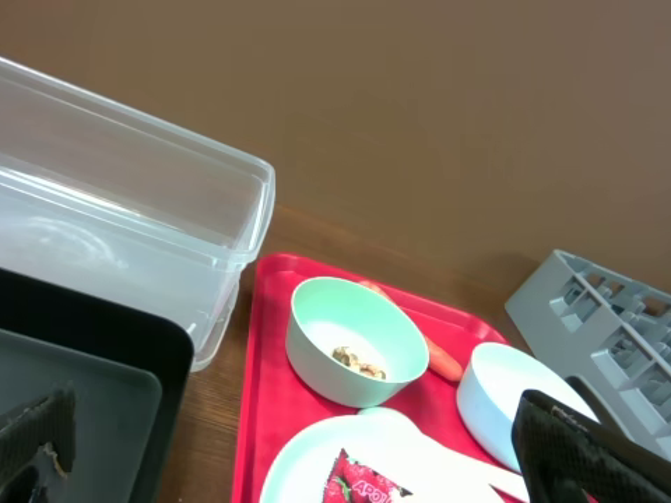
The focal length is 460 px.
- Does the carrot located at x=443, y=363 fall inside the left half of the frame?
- no
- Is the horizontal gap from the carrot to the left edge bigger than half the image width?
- yes
